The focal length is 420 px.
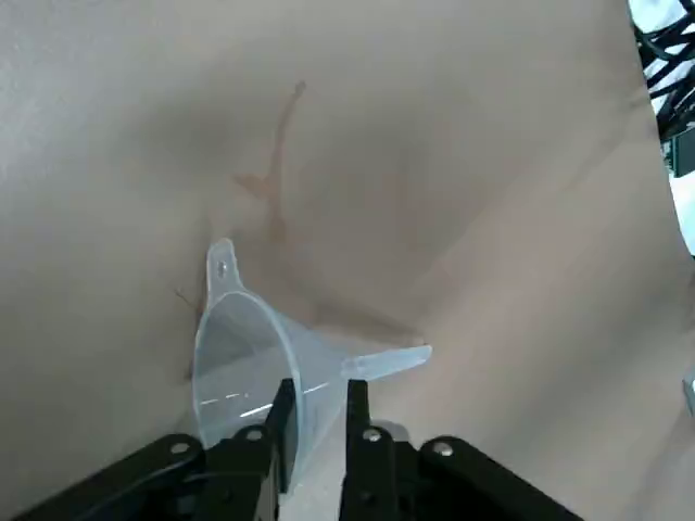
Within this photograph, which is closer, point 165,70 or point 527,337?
point 165,70

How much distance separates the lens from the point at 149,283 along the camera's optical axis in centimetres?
18.6

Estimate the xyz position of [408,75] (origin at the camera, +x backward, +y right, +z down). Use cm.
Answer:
(-20.6, 2.9, -9.4)

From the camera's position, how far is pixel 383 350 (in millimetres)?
249

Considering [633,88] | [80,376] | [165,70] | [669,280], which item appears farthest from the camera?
[669,280]

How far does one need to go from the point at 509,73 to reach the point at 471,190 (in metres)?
0.066

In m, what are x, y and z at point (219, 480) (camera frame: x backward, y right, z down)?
(-0.084, -0.026, 0.043)

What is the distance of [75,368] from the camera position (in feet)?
0.602

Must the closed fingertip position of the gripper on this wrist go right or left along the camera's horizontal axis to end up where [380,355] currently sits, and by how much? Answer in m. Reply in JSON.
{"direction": "right", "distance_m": 0.027}

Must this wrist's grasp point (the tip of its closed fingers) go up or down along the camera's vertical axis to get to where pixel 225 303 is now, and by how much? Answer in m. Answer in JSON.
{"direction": "up", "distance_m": 0.034}

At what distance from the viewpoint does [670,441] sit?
1.413ft

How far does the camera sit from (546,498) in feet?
0.282

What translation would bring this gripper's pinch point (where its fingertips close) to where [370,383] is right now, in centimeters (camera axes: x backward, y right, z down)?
(-9.6, 2.1, 1.9)

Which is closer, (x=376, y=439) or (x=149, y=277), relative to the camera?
(x=376, y=439)

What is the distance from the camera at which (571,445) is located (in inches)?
14.17

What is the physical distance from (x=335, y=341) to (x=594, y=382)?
0.805 feet

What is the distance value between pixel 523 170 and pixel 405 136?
0.085 meters

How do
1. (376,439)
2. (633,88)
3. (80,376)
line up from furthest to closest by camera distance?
(633,88)
(80,376)
(376,439)

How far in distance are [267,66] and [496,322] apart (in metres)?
0.207

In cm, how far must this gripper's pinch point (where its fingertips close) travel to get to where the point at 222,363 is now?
6.9

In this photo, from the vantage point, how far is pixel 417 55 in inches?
8.07

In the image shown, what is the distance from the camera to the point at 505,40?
0.222 metres

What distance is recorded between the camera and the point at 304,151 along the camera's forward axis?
0.197 m

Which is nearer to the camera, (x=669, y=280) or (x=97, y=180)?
(x=97, y=180)

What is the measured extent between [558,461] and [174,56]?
40.4 cm

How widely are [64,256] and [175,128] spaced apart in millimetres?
69

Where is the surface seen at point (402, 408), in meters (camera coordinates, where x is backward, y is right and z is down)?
(-0.269, 0.034, 0.091)
